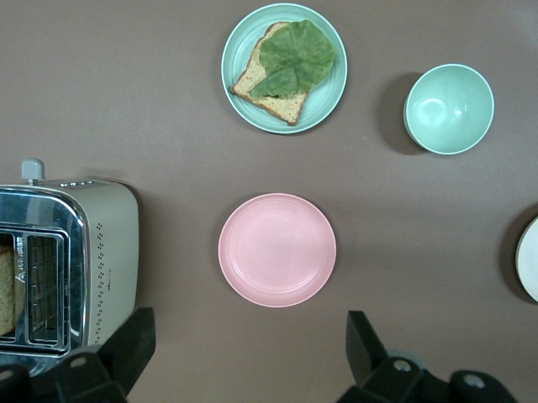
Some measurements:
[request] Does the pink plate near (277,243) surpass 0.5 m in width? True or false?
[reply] false
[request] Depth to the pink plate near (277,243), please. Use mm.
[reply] 570 mm
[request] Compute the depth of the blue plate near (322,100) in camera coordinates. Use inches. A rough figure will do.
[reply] 21 in
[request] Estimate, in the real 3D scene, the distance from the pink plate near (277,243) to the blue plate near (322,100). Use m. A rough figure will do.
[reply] 0.25 m
